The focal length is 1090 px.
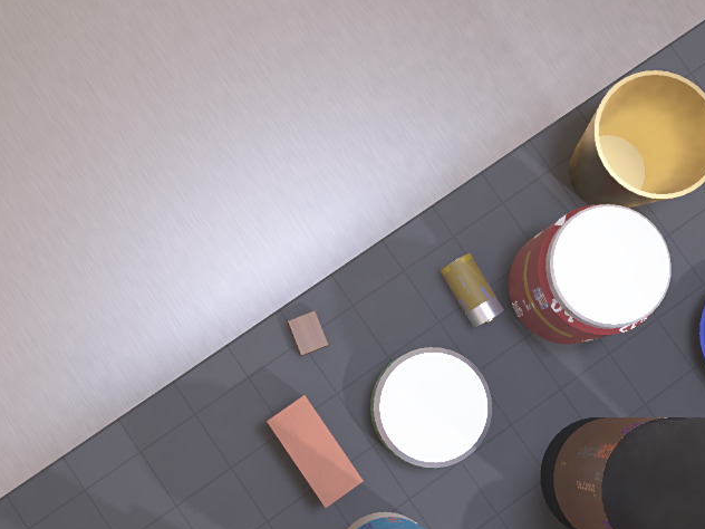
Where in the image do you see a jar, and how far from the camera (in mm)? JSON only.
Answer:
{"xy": [590, 275], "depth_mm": 702}

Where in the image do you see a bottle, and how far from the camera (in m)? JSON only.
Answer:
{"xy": [675, 478], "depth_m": 0.558}

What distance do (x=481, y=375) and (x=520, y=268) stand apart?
0.08 meters

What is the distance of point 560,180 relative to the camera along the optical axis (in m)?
0.83

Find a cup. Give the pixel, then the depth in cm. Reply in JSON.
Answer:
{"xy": [647, 142], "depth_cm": 81.9}

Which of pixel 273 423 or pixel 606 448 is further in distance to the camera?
pixel 273 423

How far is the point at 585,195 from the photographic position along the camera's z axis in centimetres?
81.6

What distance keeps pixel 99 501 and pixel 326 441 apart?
6.70 inches

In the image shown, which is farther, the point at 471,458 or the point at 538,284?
the point at 471,458

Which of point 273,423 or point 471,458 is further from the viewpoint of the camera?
point 471,458

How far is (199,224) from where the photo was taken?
1.68 m

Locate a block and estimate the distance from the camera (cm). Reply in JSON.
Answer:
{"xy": [315, 451], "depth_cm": 75.0}

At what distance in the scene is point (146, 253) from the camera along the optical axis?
1.67 m

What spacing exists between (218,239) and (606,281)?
3.440 feet

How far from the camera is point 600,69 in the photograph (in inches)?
69.35

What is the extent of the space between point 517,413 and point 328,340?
5.92 inches

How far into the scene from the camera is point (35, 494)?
776 mm

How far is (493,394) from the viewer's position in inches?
31.80

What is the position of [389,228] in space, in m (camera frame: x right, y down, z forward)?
(0.058, -0.057, 1.702)

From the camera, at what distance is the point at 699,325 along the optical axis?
0.80 meters

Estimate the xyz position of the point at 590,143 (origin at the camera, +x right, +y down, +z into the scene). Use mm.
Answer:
(162, -82, 738)
